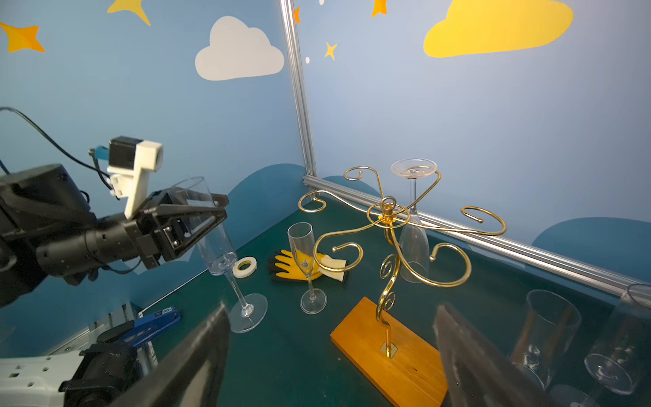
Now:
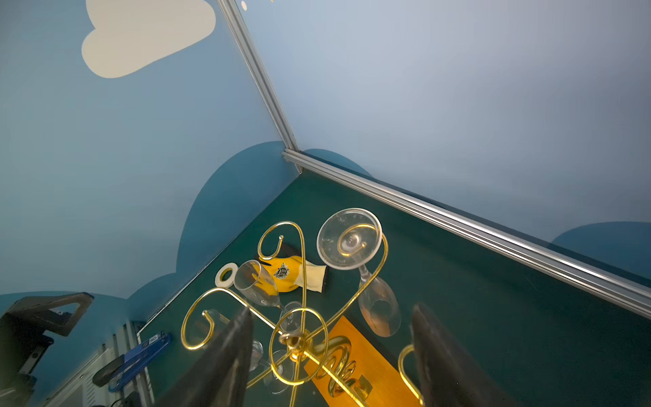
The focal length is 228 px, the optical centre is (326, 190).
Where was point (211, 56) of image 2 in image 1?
[274, 86]
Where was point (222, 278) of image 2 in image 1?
[239, 268]
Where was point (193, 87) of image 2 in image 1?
[256, 103]
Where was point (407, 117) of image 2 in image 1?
[424, 144]
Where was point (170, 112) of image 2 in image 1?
[235, 116]
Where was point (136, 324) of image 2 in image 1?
[135, 307]
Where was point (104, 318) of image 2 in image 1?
[111, 290]
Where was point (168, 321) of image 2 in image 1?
[179, 301]
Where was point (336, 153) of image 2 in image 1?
[356, 178]
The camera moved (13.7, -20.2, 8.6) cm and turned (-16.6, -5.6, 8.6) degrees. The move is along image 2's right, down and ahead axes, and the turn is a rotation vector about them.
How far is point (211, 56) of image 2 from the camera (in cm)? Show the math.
Match in image 1: (274, 86)
Lens distortion: small, but non-square pixels can throw off triangulation
Estimated depth: about 63.1 cm
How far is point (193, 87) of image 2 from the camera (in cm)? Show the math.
Match in image 1: (256, 103)
Lens distortion: small, but non-square pixels can throw off triangulation
Estimated depth: about 62.4 cm
